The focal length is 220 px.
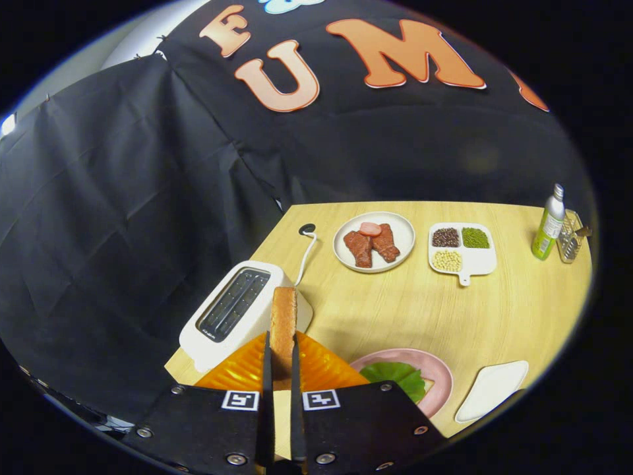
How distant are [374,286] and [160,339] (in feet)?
2.850

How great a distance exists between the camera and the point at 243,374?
7.9 cm

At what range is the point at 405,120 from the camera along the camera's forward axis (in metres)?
0.507

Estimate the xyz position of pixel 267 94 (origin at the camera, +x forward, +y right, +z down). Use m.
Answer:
(0.630, -0.154, -0.621)

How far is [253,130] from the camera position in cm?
80.4

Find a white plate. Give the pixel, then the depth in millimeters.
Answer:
(374, 241), 508 millimeters

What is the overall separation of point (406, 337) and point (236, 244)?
0.905 metres

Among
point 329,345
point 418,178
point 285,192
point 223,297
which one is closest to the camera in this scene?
point 223,297

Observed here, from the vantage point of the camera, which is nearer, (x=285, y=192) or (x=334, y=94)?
(x=334, y=94)

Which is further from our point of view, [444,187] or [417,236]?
[444,187]

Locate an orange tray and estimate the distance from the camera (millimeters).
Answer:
[250, 369], 84 millimeters

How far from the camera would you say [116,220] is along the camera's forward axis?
0.511m

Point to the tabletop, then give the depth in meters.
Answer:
(448,310), 0.324 meters

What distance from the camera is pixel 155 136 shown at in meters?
0.581

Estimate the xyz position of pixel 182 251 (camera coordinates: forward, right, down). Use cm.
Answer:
(76.7, -54.8, 6.4)

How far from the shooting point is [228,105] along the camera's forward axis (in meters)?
0.706

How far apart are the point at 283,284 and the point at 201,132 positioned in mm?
879

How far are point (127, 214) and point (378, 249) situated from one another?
0.818 m

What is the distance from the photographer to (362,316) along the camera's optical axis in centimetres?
38.5

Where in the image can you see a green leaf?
(398, 376)

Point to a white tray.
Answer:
(490, 389)

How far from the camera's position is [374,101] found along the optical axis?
50.4 centimetres

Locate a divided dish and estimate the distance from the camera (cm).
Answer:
(461,251), 38.9 cm
